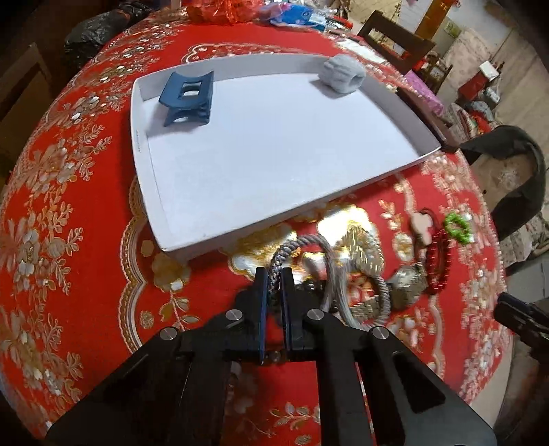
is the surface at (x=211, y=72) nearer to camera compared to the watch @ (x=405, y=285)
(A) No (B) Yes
A
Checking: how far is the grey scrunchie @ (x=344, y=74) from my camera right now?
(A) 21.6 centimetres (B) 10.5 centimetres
A
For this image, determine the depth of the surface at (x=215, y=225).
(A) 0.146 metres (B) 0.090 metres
A
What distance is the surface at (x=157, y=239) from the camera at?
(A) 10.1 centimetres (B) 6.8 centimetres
A
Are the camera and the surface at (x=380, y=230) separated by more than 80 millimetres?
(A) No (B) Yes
B
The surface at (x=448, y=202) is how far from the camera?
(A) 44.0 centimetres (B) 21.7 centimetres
B
